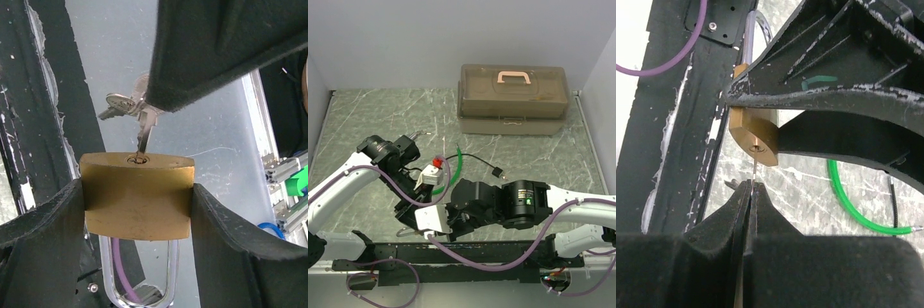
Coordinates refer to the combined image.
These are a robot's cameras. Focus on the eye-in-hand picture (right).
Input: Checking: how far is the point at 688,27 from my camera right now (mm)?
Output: Depth: 368 millimetres.
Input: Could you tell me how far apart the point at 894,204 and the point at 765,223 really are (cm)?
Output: I'd say 47.3 centimetres.
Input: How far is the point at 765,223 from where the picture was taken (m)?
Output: Somewhere near 0.088 metres.
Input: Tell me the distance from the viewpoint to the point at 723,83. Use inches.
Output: Close to 15.5 inches.
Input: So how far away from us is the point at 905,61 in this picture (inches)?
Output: 4.1 inches from the camera.
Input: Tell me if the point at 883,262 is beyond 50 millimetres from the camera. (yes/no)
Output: No
